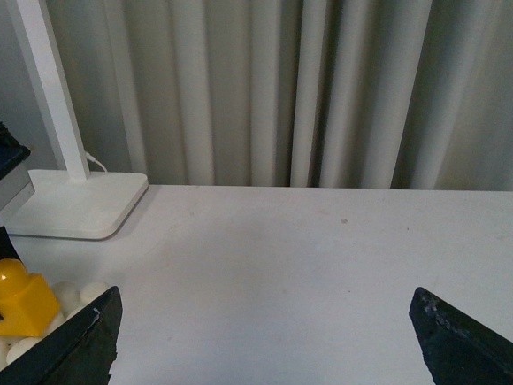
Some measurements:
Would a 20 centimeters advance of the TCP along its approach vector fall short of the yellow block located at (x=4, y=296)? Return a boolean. False
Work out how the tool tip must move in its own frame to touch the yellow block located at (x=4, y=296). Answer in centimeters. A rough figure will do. 16 centimeters left; 10 centimeters down; 10 centimeters forward
